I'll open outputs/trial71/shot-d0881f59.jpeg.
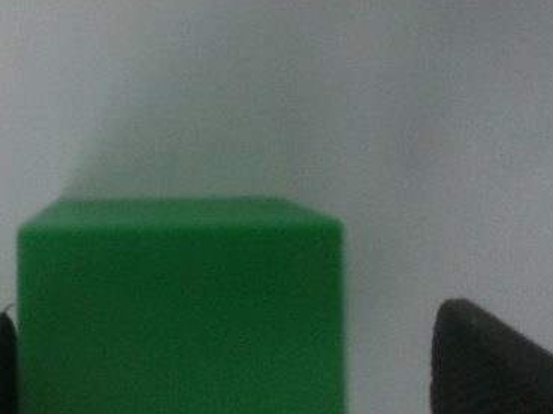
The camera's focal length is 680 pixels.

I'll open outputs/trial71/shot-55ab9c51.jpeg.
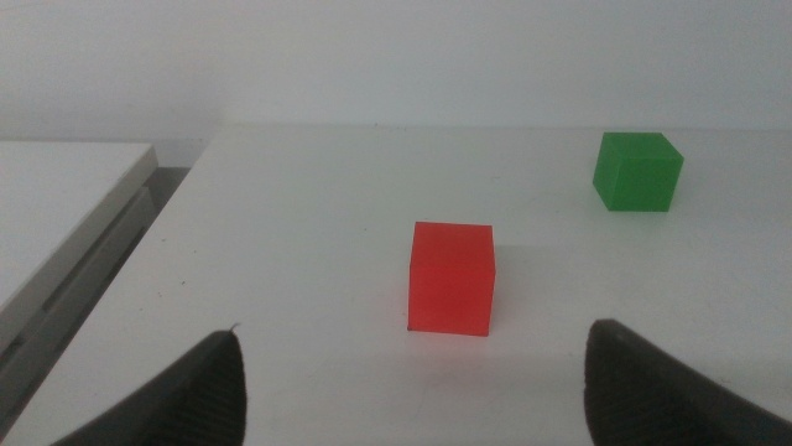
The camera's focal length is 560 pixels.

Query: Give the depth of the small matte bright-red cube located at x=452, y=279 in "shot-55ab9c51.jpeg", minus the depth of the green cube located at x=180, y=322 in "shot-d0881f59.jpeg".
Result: 0.218 m
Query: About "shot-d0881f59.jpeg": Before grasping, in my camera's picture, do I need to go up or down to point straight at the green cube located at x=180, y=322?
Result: up
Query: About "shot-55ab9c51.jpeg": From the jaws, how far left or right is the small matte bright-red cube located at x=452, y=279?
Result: right 0.029 m
